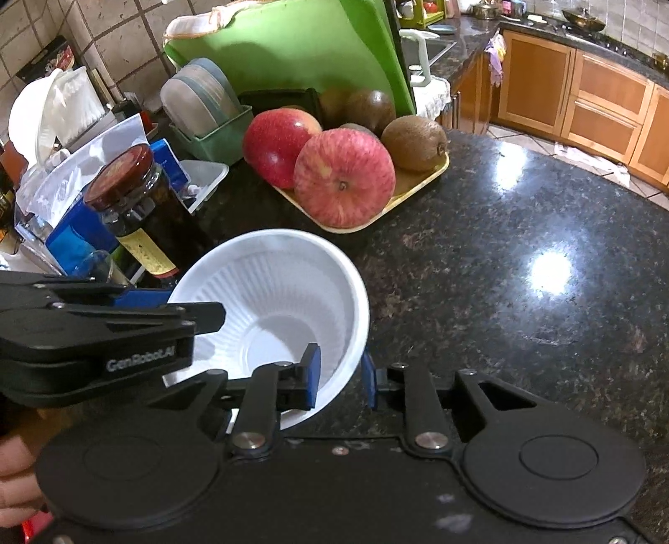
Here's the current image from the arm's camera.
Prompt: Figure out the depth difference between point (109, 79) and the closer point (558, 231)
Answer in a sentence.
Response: Point (109, 79) sits deeper in the scene than point (558, 231), by 0.271 meters.

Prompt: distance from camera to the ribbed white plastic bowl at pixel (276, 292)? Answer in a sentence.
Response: The depth of the ribbed white plastic bowl at pixel (276, 292) is 0.221 meters.

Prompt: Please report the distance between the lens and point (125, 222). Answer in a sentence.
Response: Along the camera's viewing axis, point (125, 222) is 0.184 meters out.

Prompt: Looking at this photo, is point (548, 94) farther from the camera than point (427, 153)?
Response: Yes.

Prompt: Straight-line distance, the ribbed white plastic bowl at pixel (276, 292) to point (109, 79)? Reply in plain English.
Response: Straight-line distance, the ribbed white plastic bowl at pixel (276, 292) to point (109, 79): 0.787 meters.

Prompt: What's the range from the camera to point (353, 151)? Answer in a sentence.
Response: The distance from the camera to point (353, 151) comes out to 0.209 meters.

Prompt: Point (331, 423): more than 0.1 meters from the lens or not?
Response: Yes.

